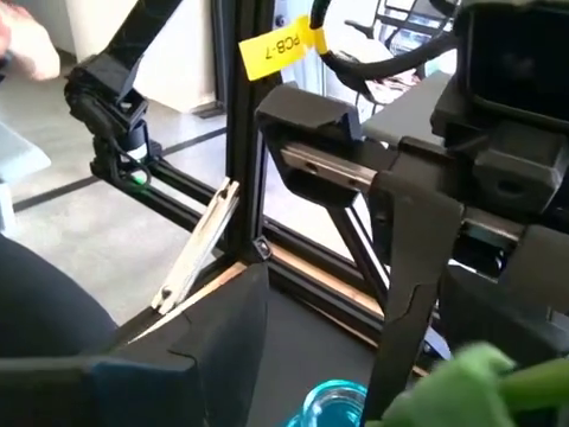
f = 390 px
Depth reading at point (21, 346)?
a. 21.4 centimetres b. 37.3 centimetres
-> b
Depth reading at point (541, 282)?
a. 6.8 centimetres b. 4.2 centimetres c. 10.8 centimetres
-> c
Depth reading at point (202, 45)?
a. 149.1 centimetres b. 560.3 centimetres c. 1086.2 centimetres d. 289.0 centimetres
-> d
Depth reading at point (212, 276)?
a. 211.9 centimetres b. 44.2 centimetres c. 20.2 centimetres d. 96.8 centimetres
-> b
